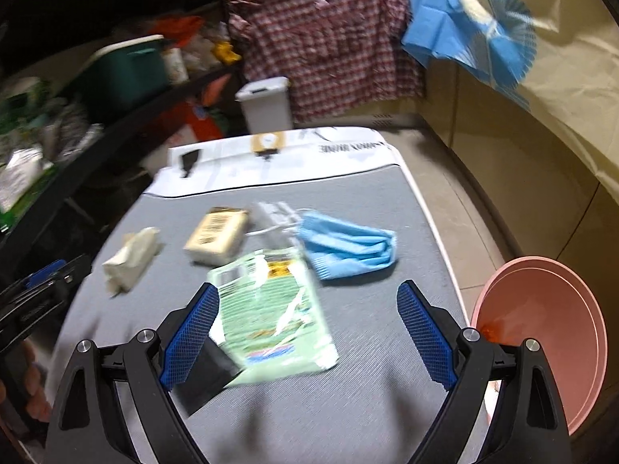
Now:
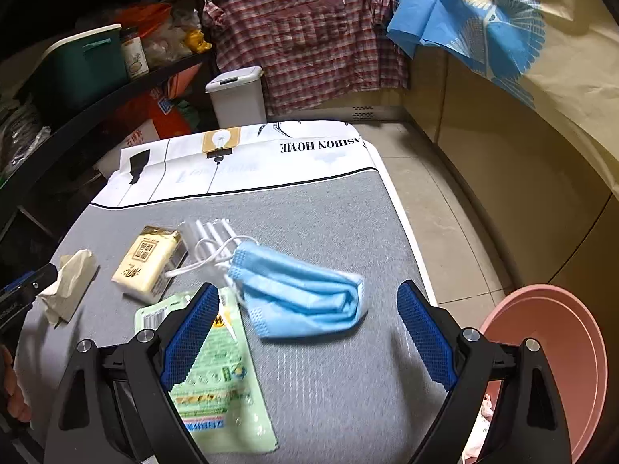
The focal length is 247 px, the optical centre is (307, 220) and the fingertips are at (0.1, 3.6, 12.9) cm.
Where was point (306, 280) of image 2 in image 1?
[355, 235]
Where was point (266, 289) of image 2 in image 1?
[326, 243]
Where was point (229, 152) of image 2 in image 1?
[276, 152]
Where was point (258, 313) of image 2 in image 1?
[321, 261]
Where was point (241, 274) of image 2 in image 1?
[307, 234]
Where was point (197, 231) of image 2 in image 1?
[262, 208]
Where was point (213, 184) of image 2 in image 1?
[264, 177]
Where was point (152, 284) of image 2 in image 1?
[227, 248]
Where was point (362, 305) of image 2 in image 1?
[395, 251]
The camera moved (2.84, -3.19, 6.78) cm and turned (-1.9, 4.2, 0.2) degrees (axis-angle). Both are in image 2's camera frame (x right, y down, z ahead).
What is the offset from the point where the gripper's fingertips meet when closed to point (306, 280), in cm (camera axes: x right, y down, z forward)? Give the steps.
Same point in image 1: (355, 235)
Lens distortion: small
Corrected for the turn = (355, 235) rotated by (1.9, -4.2, -0.2) degrees = (336, 227)
Shift in y = 227 - 280 = -53 px
Pixels from centre = 227 - 220 = 7 px
Depth = (focal length * move down - pixels from centre * move ahead) / shift = (247 * (-3.19) - 7 * 6.78) / (-53) = (-787.93 - 47.46) / (-53) = -835.39 / (-53) = 15.8 cm
Right of the camera = (x - centre x) * depth / focal length = (306 - 307) * 15.8 / 247 = -0.1 cm
Down from the camera = (y - centre y) * depth / focal length = (280 - 220) * 15.8 / 247 = 3.8 cm
From the fingertips = (right, down, depth) - fingertips = (-0.1, 3.8, 15.8) - (0.1, 3.6, 12.9) = (-0.2, 0.2, 2.9) cm
Between the fingers? no
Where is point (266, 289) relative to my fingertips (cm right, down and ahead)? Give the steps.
Same point in image 1: (326, 243)
Lens distortion: small
Corrected for the turn = (326, 243) rotated by (1.9, -4.2, -0.2) degrees = (308, 235)
Shift in y = 235 - 289 = -54 px
Pixels from centre = 235 - 220 = 15 px
Depth = (focal length * move down - pixels from centre * move ahead) / shift = (247 * (-3.19) - 15 * 6.78) / (-54) = (-787.93 - 101.7) / (-54) = -889.63 / (-54) = 16.5 cm
Right of the camera ~ -2.8 cm
Down from the camera ~ 4.8 cm
From the fingertips = (right, down, depth) - fingertips = (-2.8, 4.8, 16.5) - (0.1, 3.6, 12.9) = (-2.9, 1.2, 3.6) cm
Between the fingers? no
